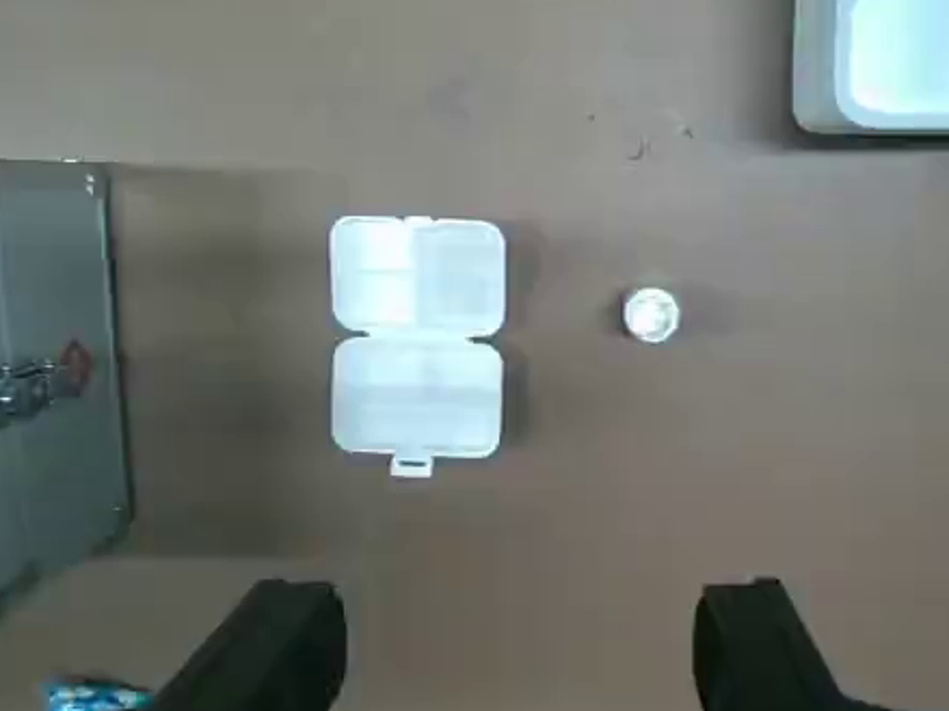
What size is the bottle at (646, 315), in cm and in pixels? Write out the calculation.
Real span ≈ 3.4 cm
Opposite edges: (623, 315), (679, 315)
Span in the image = 679 - 623 = 56 px
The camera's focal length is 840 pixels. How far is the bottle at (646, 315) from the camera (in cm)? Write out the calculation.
Distance = focal length * real span / span in the image = 840 * 3.4 / 56 = 51.0 cm
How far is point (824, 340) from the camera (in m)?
0.549
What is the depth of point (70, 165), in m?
0.502
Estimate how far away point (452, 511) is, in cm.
57.8
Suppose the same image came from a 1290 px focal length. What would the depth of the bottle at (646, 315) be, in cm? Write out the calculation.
Distance = focal length * real span / span in the image = 1290 * 3.4 / 56 = 78.3 cm
